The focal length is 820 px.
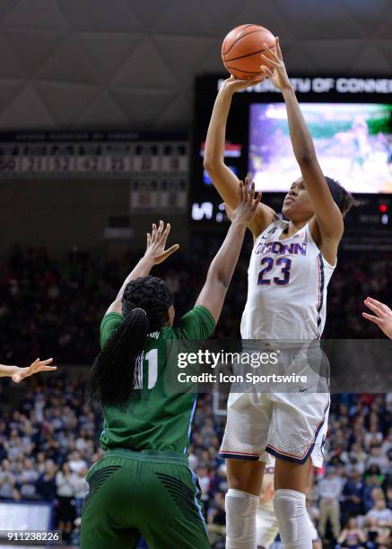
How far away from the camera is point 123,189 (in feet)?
60.7

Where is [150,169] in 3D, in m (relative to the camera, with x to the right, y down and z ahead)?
(-0.96, -2.19, 17.11)

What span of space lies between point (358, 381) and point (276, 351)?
36.9 inches

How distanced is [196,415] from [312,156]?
9062mm

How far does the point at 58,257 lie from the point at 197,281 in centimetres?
380

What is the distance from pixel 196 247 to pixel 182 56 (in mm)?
4124

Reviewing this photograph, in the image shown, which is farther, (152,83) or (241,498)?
(152,83)

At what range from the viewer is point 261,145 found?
1348cm

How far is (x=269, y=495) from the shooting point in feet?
23.5

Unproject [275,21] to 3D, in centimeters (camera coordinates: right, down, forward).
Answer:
(155, -491, 1588)

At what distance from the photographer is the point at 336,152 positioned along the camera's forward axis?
13.7 meters

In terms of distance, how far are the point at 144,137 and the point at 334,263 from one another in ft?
43.2

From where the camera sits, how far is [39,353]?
16.8 metres

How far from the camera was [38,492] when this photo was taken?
10789mm

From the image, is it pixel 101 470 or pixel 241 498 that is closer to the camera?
pixel 101 470

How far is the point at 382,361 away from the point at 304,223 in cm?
119

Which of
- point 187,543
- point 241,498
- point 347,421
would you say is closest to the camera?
point 187,543

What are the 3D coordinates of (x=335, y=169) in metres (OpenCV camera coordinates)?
(2.34, -1.76, 13.62)

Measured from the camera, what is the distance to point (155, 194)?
1711cm

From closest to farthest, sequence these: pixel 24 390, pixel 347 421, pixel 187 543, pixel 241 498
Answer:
pixel 187 543, pixel 241 498, pixel 347 421, pixel 24 390

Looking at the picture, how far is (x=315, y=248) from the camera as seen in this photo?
14.2 ft

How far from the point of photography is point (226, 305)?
17.0 m

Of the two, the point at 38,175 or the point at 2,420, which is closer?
the point at 2,420
